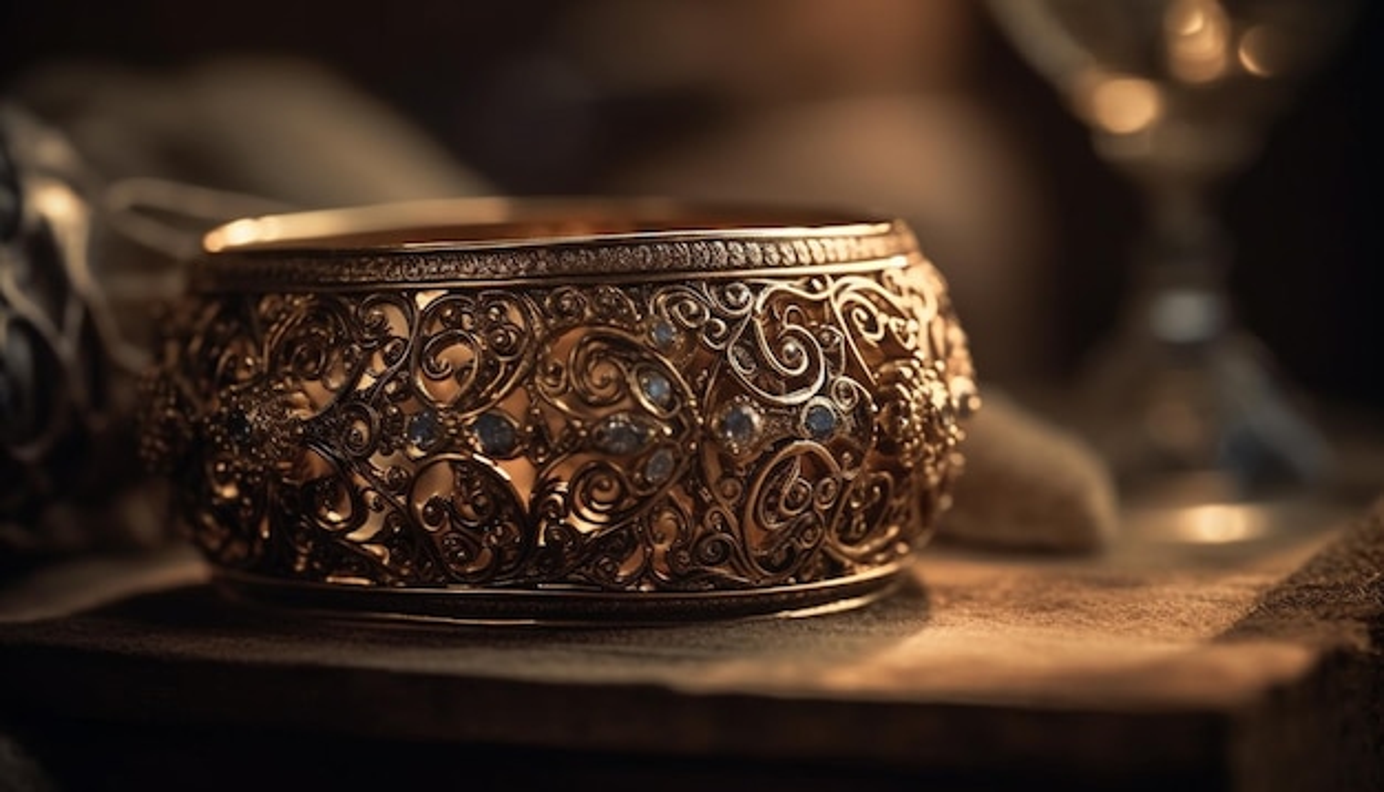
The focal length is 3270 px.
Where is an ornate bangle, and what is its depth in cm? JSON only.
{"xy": [562, 412], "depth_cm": 27.1}
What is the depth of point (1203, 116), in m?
0.38
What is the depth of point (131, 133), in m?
0.35
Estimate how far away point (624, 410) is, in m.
0.27
